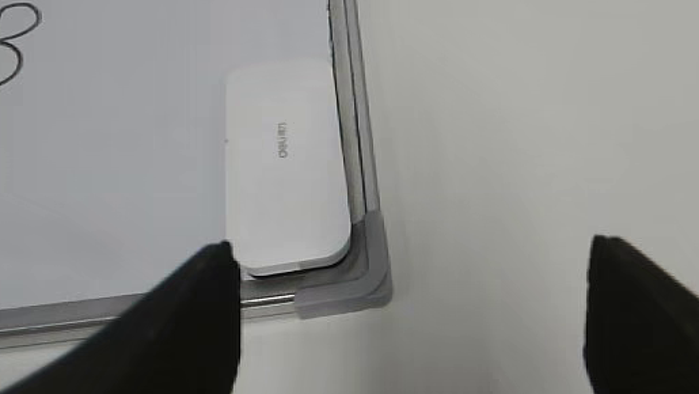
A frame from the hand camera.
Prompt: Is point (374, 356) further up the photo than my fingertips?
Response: nope

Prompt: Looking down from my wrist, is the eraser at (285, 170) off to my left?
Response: yep

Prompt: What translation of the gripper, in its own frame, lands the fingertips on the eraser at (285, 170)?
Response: 64 mm to the left, 88 mm down, 226 mm forward

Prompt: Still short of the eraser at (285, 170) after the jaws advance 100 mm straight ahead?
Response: yep

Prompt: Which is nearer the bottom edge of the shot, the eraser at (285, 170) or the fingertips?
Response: the fingertips

